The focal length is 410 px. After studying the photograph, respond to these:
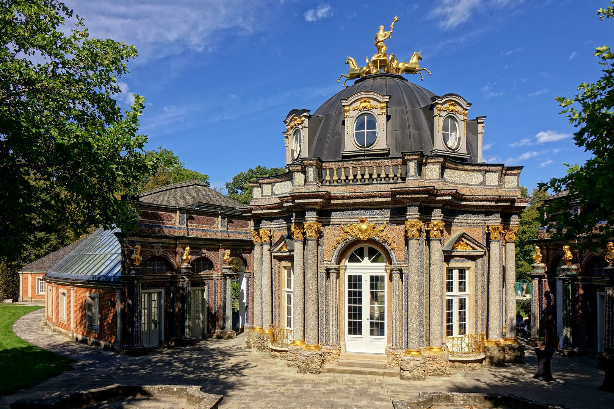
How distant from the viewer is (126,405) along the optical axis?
1173 cm

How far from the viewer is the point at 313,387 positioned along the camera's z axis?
1328 cm

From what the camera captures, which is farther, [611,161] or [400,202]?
[400,202]

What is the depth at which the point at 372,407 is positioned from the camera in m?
11.5

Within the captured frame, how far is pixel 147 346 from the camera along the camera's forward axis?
1969 cm

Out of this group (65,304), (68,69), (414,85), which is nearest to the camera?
(68,69)

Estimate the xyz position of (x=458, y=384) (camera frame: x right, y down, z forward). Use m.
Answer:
(5.01, 5.94, 13.59)

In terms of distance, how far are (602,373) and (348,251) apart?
34.9ft

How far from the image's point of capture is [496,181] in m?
16.4

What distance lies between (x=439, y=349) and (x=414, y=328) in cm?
123

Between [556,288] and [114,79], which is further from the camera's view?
[556,288]

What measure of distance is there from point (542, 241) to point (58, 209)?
21431mm

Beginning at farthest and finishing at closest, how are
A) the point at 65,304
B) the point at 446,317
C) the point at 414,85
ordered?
1. the point at 65,304
2. the point at 414,85
3. the point at 446,317

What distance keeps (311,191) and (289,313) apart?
5.79 metres

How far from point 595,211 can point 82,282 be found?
22.4 m

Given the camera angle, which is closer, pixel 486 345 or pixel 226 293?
pixel 486 345

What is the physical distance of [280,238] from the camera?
17797 millimetres

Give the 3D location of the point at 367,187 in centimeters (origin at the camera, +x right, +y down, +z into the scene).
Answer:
(226, -64, 1551)

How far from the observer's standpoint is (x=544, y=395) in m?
12.6

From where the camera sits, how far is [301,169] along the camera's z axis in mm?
16141

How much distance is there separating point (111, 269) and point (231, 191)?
53147 millimetres

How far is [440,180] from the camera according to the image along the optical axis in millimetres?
15148

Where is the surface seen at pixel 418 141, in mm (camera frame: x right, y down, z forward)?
(4666, -2645, 17156)
